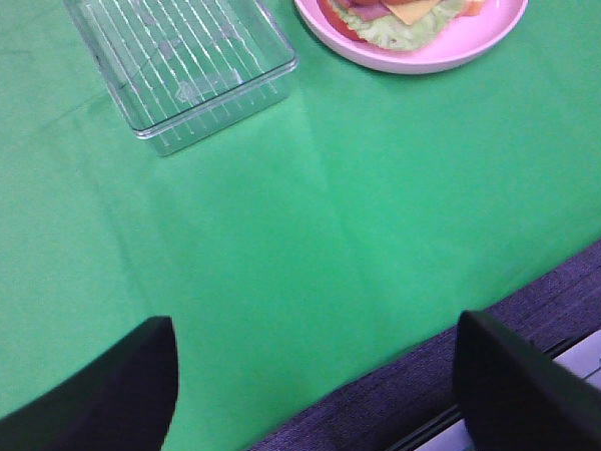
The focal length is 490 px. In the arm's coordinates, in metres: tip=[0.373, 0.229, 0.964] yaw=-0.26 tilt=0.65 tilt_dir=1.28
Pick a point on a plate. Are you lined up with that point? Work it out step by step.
Plate: pixel (469, 37)
Spot straight below the gripper: (298, 359)
Error right in the picture ~ 0.144 m
Error up in the picture ~ 0.272 m
Picture right, in the arm's axes = (cos(yaw), sin(yaw)) = (cos(-0.26), sin(-0.26)) = (0.966, -0.257)
Picture up, in the arm's axes = (-sin(yaw), cos(yaw)) = (0.257, 0.966)
Move = error right * picture right + error up * picture up = 0.144 * (0.966, -0.257) + 0.272 * (0.257, 0.966) = (0.209, 0.226) m
Goal = tip + move = (0.373, 0.229) + (0.209, 0.226) = (0.582, 0.455) m
Distance to move = sqrt(0.209**2 + 0.226**2) = 0.308 m
Lined up (within 0.02 m)? 0.308 >= 0.02, so no
